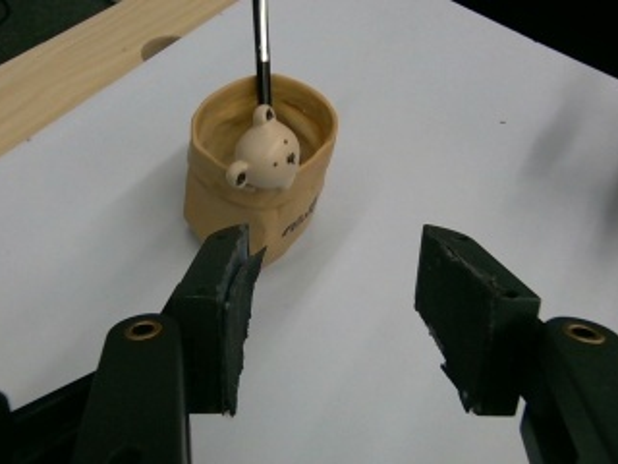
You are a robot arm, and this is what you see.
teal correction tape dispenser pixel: Not in view.
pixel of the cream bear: (263,159)
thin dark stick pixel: (263,47)
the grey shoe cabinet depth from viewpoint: Not in view.
